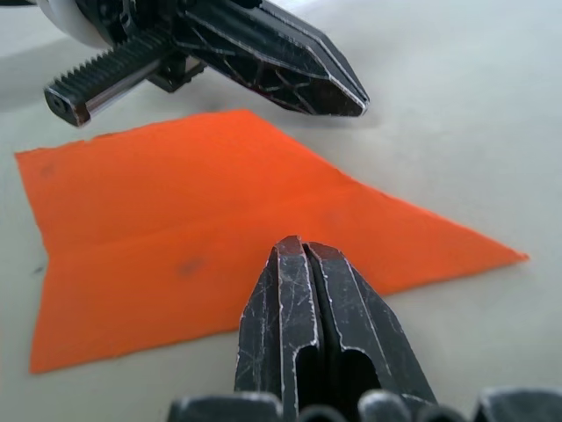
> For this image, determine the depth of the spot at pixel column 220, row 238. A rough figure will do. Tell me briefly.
It's about 11 centimeters away.
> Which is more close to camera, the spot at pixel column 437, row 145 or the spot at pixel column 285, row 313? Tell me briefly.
The spot at pixel column 285, row 313.
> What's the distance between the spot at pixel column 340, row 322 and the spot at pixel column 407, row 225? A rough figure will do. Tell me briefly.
About 5 centimeters apart.
